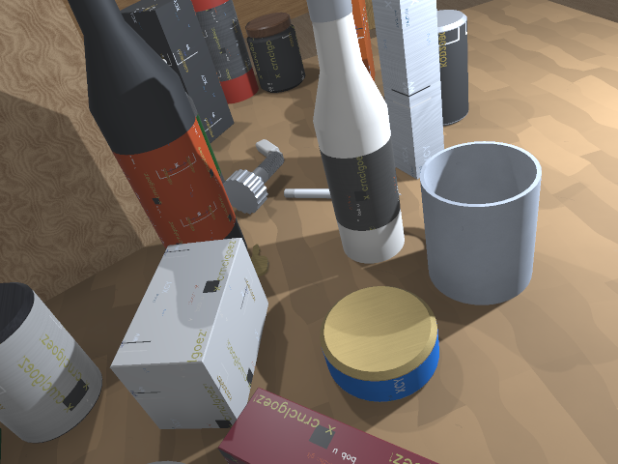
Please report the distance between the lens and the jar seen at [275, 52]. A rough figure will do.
Approximately 76 centimeters.

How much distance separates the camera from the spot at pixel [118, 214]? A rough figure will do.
52 centimeters, roughly.

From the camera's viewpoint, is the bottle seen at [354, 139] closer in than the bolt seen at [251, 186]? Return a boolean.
True

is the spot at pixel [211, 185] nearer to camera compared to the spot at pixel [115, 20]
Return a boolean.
False

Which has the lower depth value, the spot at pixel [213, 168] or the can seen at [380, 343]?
The can seen at [380, 343], it seems.

